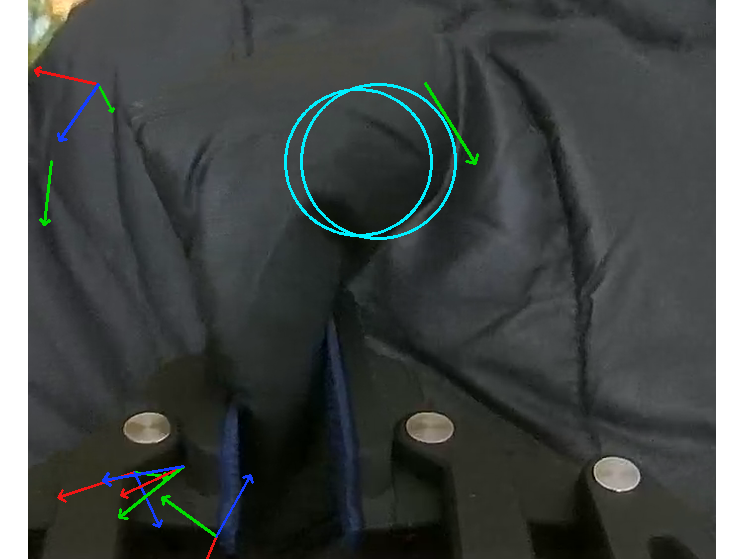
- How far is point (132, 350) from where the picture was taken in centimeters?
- Point (132, 350) sits about 12.5cm away.
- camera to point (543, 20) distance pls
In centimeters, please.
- Depth: 15.6cm.
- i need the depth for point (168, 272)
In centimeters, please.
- About 13.0cm from the camera.
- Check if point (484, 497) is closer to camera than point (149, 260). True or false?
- True
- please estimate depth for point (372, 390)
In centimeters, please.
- Its depth is about 9.2cm.
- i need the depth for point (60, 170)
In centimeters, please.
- It's roughly 13.7cm from the lens.
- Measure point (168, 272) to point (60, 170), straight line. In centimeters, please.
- Looks like 4.2cm.
